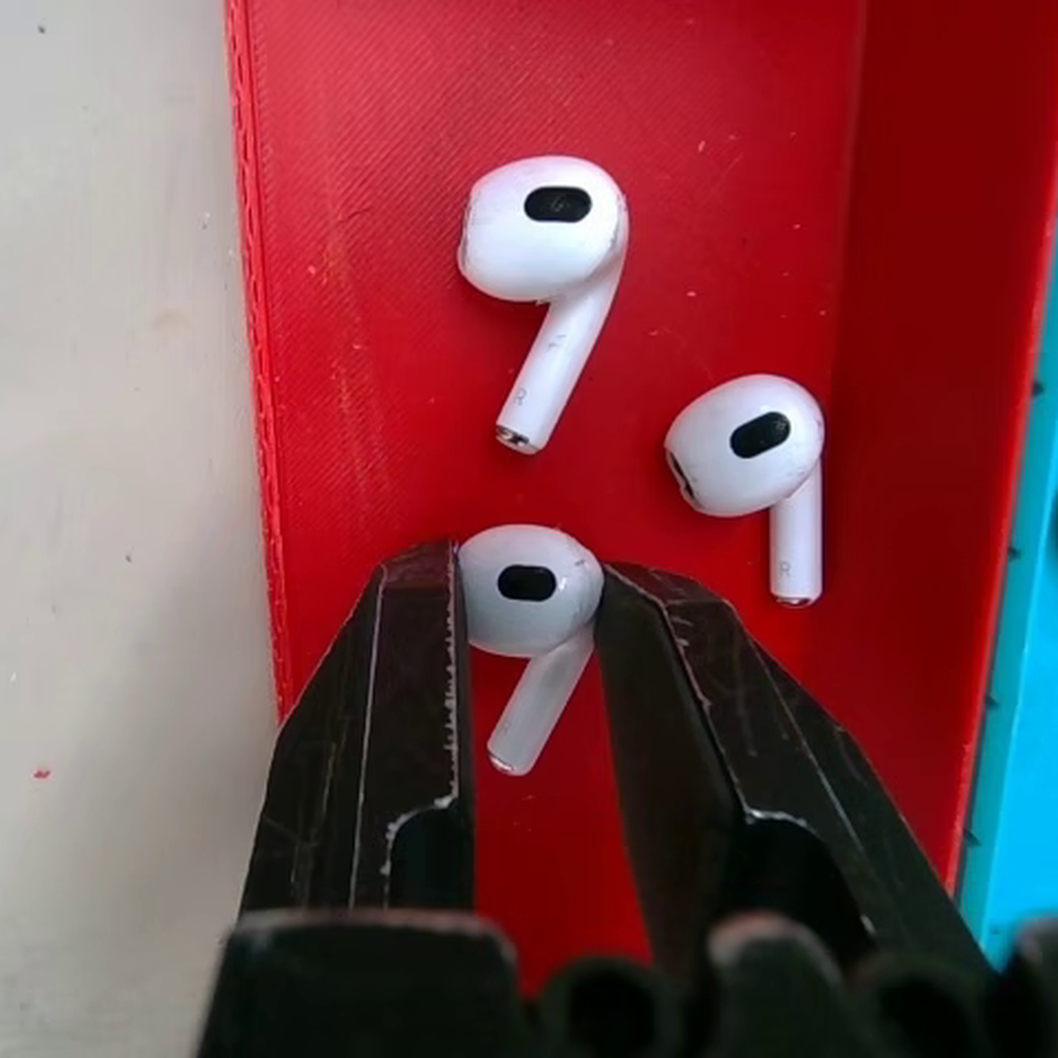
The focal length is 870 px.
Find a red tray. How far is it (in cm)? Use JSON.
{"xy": [838, 166], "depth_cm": 10.2}
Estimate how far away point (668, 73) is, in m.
0.097
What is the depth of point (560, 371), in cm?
9.7
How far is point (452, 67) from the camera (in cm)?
9.3
